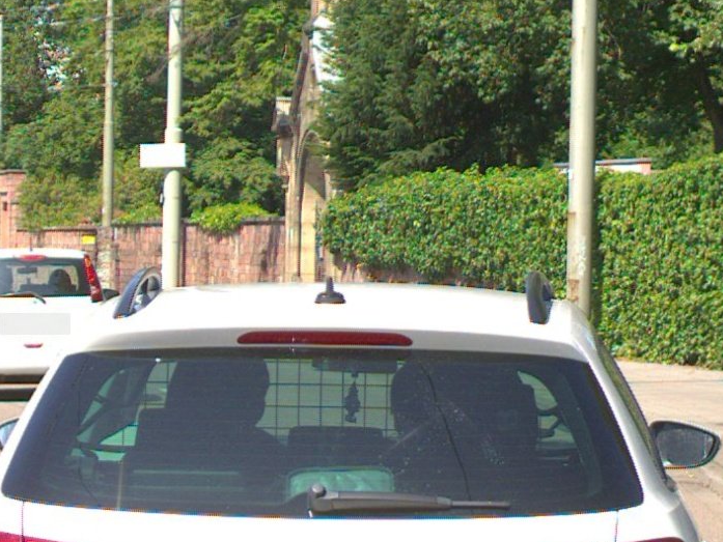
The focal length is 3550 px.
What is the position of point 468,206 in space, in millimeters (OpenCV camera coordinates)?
(1590, -951, 53059)

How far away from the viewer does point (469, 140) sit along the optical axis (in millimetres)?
59683

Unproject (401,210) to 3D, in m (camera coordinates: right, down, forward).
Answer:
(0.69, -1.01, 60.33)

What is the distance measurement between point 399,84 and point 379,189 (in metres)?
4.77

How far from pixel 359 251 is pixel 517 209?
1059 cm

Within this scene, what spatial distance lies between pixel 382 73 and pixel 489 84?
2224 millimetres

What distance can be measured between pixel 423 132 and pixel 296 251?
997 cm

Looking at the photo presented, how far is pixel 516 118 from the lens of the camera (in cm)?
6041

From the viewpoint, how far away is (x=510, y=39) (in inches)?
2203

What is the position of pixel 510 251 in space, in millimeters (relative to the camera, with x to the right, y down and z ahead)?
(2136, -281, 50928)

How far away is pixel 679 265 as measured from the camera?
43829 millimetres

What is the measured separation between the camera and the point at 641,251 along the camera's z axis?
44.1m

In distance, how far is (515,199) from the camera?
2036 inches

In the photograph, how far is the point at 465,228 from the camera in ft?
175

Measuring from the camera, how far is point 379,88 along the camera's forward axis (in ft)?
204

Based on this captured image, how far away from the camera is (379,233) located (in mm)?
62284
